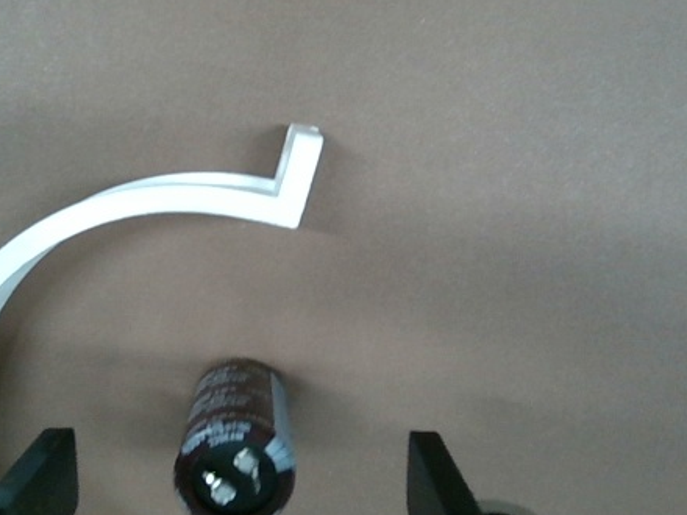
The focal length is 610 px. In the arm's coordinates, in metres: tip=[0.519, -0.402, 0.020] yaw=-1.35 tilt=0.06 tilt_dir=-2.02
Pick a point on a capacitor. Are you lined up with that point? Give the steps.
Capacitor: pixel (234, 467)
Going straight down, the gripper lands at: (241, 469)
Gap right in the picture: about -0.001 m
Gap up in the picture: about 0.011 m
Picture right, in the arm's axes = (cos(yaw), sin(yaw)) = (cos(-1.35), sin(-1.35)) = (0.219, -0.976)
Picture up, in the arm's axes = (-sin(yaw), cos(yaw)) = (0.976, 0.219)
Move = gap right * picture right + gap up * picture up = -0.001 * (0.219, -0.976) + 0.011 * (0.976, 0.219) = (0.011, 0.003) m
Target = tip + move = (0.519, -0.402) + (0.011, 0.003) = (0.530, -0.399) m
Length of the move = sqrt(0.011^2 + 0.003^2) = 0.011 m
Lined up (within 0.02 m)? 0.011 < 0.02, so yes
